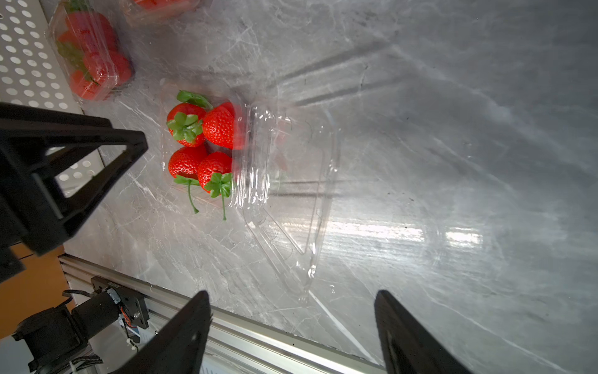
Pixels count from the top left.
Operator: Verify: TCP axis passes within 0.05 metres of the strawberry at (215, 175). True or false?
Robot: False.
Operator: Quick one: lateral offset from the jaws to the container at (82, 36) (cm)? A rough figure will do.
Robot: It comes to 23 centimetres to the left.
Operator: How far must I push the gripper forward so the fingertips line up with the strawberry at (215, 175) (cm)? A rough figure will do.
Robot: 11 centimetres forward.
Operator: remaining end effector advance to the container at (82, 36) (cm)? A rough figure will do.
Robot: Approx. 21 centimetres.
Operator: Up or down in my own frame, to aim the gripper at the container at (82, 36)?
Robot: You'd move up.
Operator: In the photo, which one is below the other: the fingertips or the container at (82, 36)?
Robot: In the photo, the fingertips are below the container at (82, 36).
